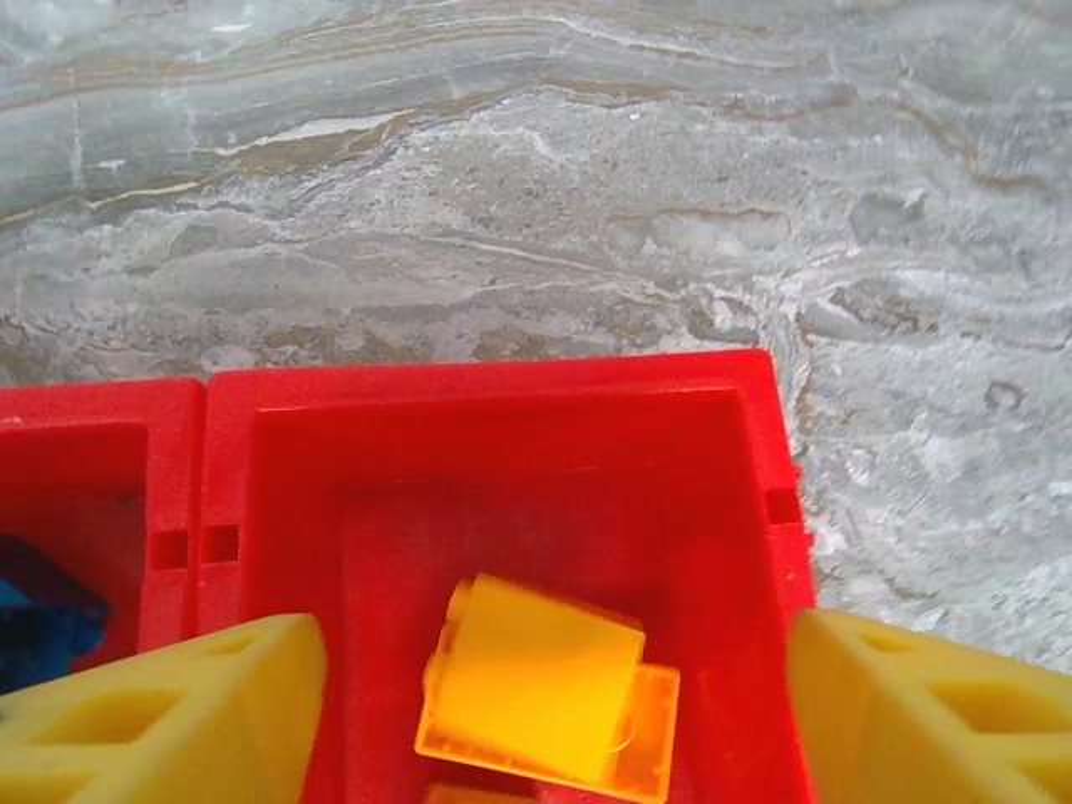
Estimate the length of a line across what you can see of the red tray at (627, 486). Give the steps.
Real size ~ 11.7 cm
Edge pixels: (200, 577), (809, 577)
Size in pixels = 809 - 200 = 609 px
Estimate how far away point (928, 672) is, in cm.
7.0
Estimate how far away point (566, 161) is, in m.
0.245
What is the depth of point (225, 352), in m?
0.215
